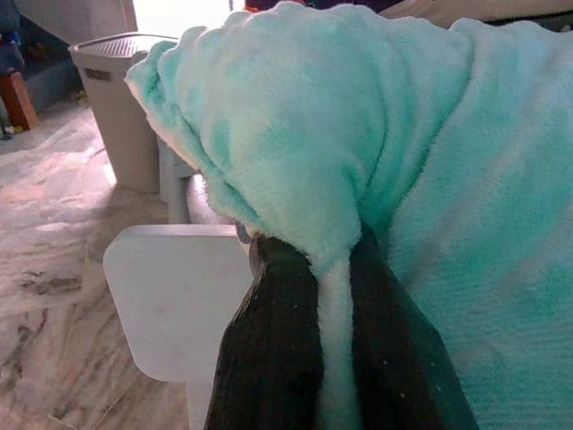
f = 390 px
farther item, the point at (495, 400) vs the point at (35, 283) - The point at (35, 283).
depth reading for the point at (31, 395) - 0.93 m.
3D distance between the point at (504, 316) and the point at (327, 323) - 0.04 m.
the point at (327, 323) z distance from camera - 0.06 m.
viewer distance to the point at (326, 240) - 0.07 m.
